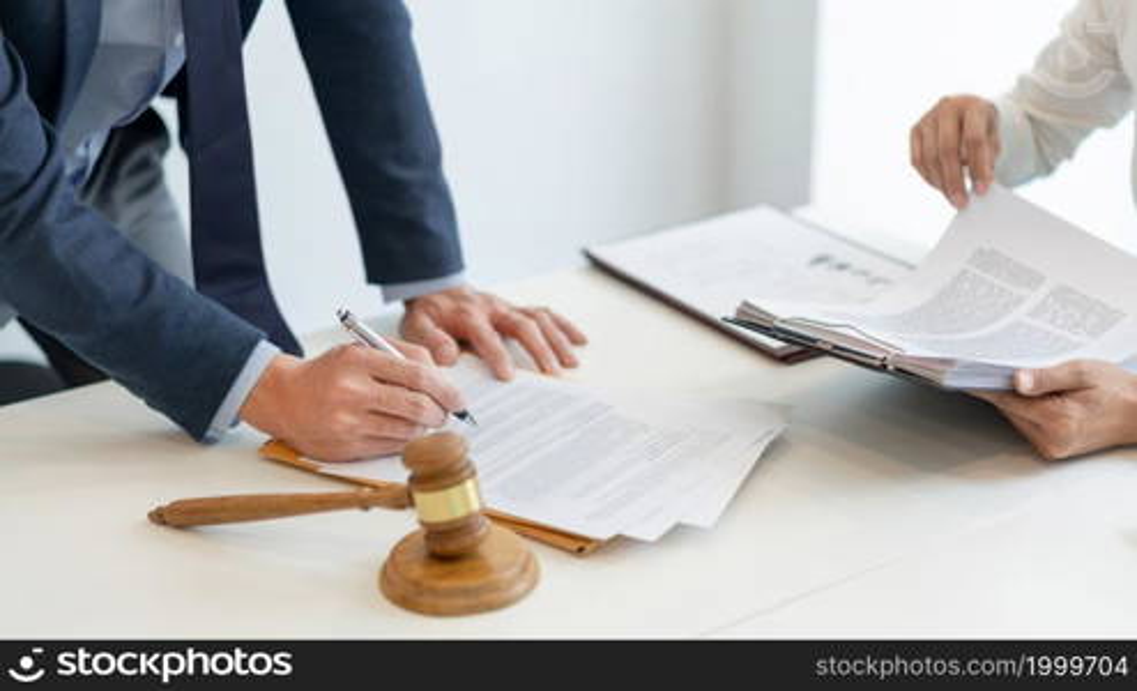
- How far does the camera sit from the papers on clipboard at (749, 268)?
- around 169 cm
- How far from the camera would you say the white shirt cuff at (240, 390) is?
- around 142 cm
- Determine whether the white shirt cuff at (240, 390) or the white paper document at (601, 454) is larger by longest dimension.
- the white paper document
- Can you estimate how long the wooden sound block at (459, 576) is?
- around 9 cm
